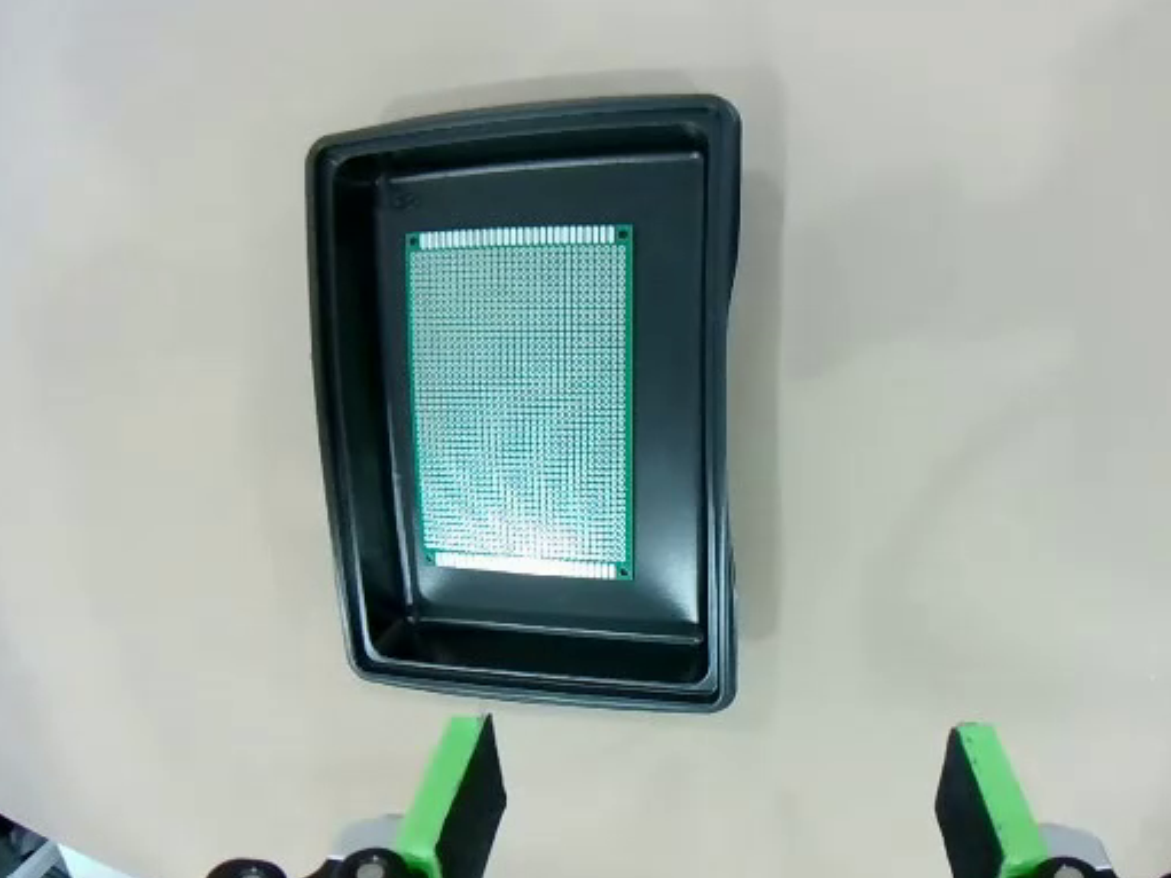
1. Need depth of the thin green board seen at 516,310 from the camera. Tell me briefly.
The thin green board seen at 516,310 lies at roughly 26.2 centimeters from the camera.
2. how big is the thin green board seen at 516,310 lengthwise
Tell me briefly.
Physically, the thin green board seen at 516,310 is about 12.0 centimeters in length.
